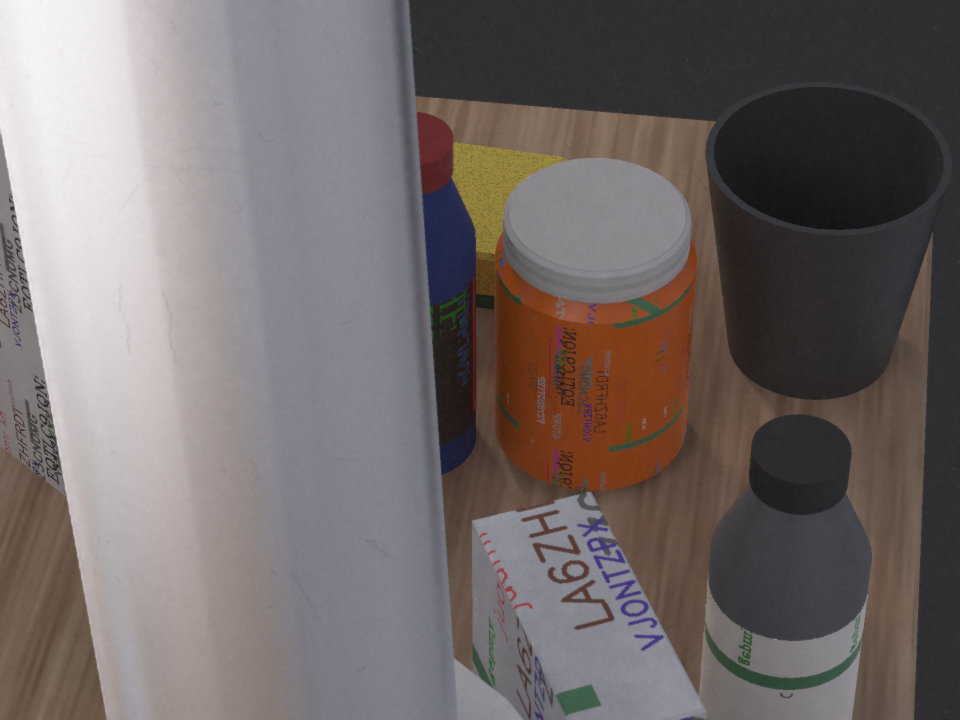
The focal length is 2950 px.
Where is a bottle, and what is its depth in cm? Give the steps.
Pixel: (787, 582)
Edges: (709, 563), (869, 575)
Apparent span = √((869 − 709)² + (575 − 563)²) = 160 px
Real span ≈ 4.9 cm
Depth = focal length × real span / apparent span = 2950 × 4.9 / 160 = 90.3 cm
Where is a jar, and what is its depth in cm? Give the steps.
Pixel: (593, 324)
Edges: (495, 323), (692, 325)
Apparent span = √((692 − 495)² + (325 − 323)²) = 197 px
Real span ≈ 6.9 cm
Depth = focal length × real span / apparent span = 2950 × 6.9 / 197 = 103.3 cm
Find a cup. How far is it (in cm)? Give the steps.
Pixel: (813, 280)
Edges: (754, 381), (853, 85)
Apparent span = √((853 − 754)² + (381 − 85)²) = 312 px
Real span ≈ 11.6 cm
Depth = focal length × real span / apparent span = 2950 × 11.6 / 312 = 109.7 cm
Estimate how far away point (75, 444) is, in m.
0.583
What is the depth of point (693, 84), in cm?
261.7
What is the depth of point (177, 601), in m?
0.592
